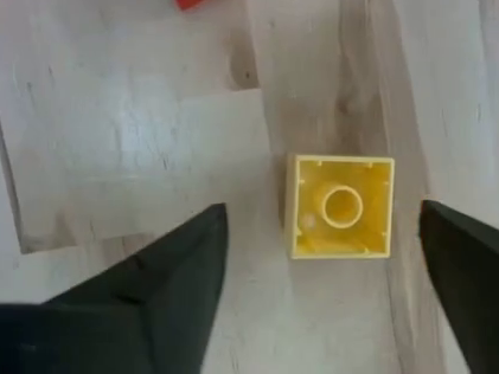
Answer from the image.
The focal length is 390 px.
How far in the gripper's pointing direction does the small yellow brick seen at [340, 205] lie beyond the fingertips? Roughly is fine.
2 centimeters
